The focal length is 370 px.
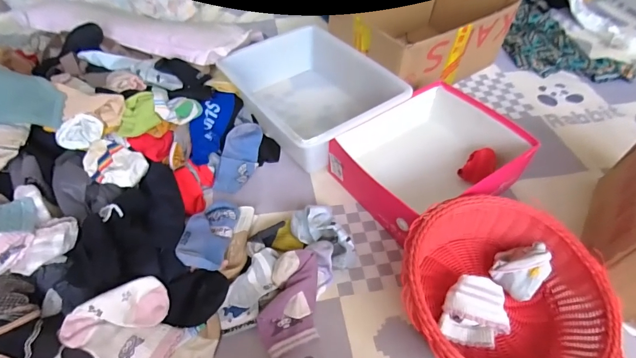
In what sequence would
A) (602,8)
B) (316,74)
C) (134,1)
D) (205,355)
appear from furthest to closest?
(602,8) → (134,1) → (316,74) → (205,355)

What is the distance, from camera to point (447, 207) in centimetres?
55.5

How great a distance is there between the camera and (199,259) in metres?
0.537

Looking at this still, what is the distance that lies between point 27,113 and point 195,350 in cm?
45.4

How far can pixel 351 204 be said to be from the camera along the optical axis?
2.288 feet

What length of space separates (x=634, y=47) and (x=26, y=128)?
1.468 m

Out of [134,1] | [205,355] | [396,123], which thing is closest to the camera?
[205,355]

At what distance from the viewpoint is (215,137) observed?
2.342 ft

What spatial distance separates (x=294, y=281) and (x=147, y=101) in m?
0.411

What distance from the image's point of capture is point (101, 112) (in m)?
0.636

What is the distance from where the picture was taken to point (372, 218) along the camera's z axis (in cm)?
67.1

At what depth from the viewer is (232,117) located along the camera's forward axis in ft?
2.476

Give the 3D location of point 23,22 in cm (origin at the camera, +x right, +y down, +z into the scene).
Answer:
(-64.7, -34.5, 81.4)

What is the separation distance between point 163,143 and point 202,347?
354mm

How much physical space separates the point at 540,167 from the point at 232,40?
2.490ft

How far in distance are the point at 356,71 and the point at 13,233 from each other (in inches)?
26.76

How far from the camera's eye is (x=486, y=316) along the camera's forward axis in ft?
1.664

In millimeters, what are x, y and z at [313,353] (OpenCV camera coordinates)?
(-6, 243, 516)

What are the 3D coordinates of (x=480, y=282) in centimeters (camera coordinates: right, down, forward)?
(23.4, 14.9, 53.4)

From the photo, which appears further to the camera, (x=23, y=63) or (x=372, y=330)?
(x=23, y=63)

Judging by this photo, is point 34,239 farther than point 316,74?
No

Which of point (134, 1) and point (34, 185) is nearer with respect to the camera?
point (34, 185)

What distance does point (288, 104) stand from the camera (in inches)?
34.94
